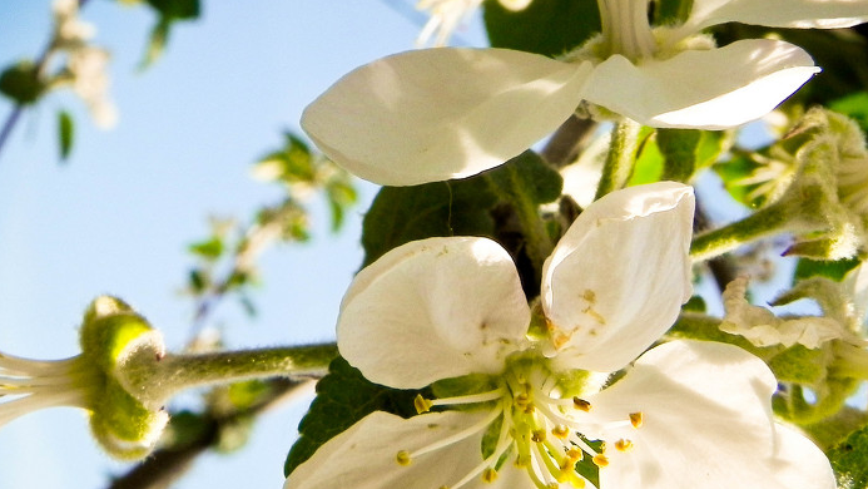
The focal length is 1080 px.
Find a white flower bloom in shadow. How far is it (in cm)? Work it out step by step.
Location: (552, 448)
Edges: (287, 479), (797, 431)
Apparent span = sqrt((797 - 287)^2 + (479 - 431)^2) = 512 px
True span ≈ 3.9 cm
Distance = focal length * true span / apparent span = 1080 * 3.9 / 512 = 8.2 cm
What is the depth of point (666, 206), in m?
0.075
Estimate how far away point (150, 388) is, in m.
0.089
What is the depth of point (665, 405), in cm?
8.3
